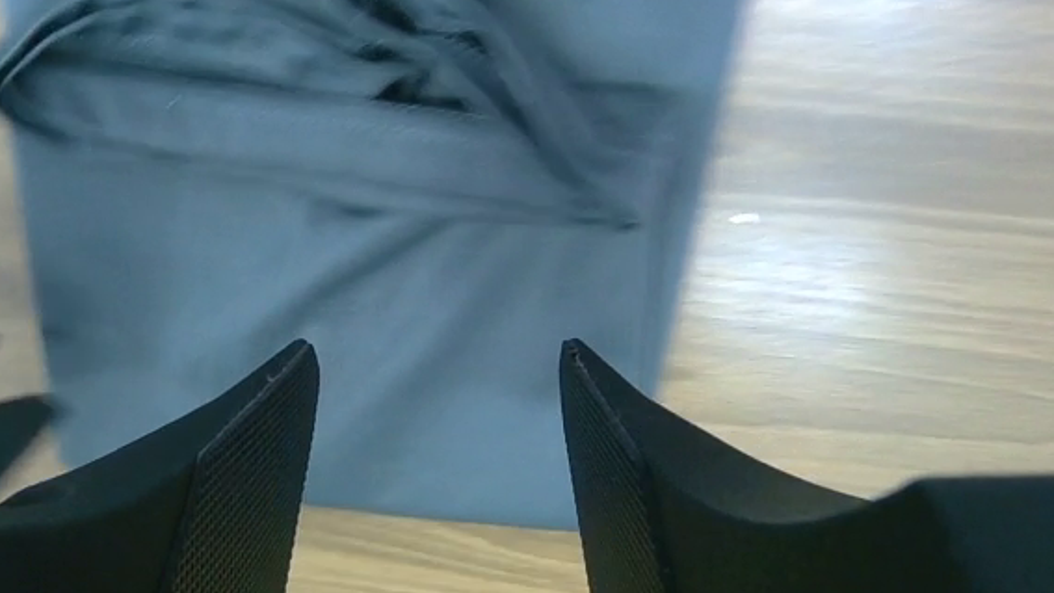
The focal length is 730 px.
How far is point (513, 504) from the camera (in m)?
0.262
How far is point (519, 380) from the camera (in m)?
0.243
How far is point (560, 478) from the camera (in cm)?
25.4
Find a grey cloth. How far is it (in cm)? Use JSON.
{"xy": [357, 82], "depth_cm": 21.4}
